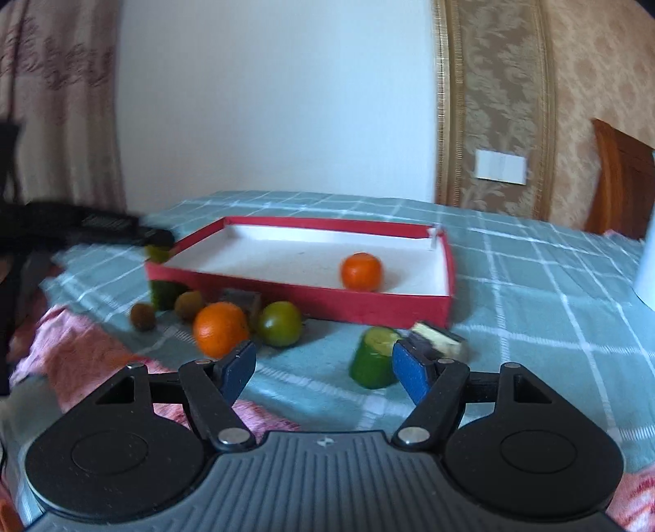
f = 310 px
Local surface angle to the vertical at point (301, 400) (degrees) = 90
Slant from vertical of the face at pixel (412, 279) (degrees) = 88
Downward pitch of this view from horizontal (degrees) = 24
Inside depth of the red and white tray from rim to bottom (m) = 0.03
